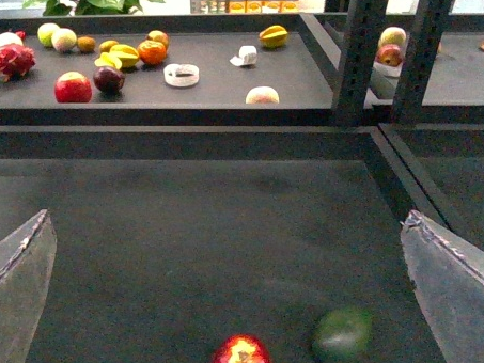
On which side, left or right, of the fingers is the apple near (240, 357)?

right

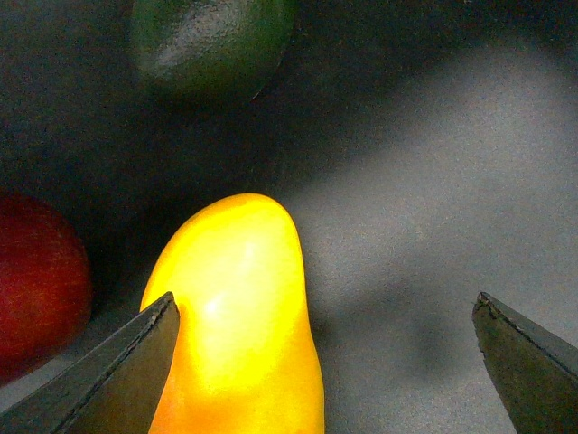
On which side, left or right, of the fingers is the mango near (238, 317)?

left

